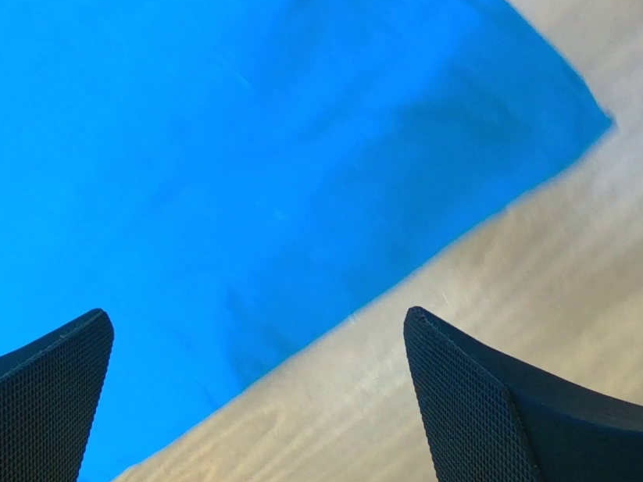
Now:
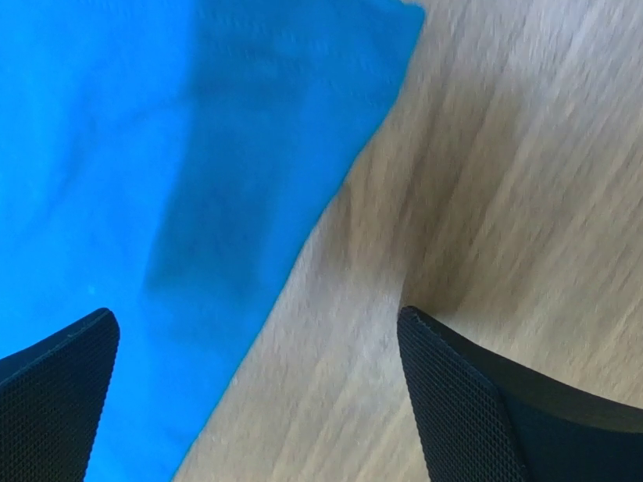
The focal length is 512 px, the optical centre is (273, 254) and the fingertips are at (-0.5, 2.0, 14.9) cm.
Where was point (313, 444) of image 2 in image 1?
[384, 388]
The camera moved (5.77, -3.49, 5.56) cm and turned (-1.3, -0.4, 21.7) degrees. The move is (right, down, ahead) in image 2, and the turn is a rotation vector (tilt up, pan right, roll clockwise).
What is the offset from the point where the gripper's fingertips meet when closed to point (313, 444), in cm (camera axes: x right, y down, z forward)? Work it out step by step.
Same point in image 1: (384, 388)
Lens distortion: small
With the camera's turn undone = (384, 388) rotated by (1.3, 0.4, -21.7) degrees = (427, 325)
Parallax in y = 325 − 444 = -119 px
Pixels from centre = 325 − 254 = 71 px
Depth = (focal length × move down − pixels from centre × move ahead) / parallax = (512 × (-3.49) − 71 × 5.56) / (-119) = (-1786.88 − 394.76) / (-119) = -2181.64 / (-119) = 18.3 cm
Right of the camera = (x − centre x) × depth / focal length = (313 − 273) × 18.3 / 512 = 1.4 cm
Down from the camera = (y − centre y) × depth / focal length = (444 − 254) × 18.3 / 512 = 6.8 cm
From the fingertips = (right, down, depth) − fingertips = (1.4, 6.8, 18.3) − (-0.5, 2.0, 14.9) = (1.9, 4.8, 3.4) cm
Would closing now pinch that exact spot? no
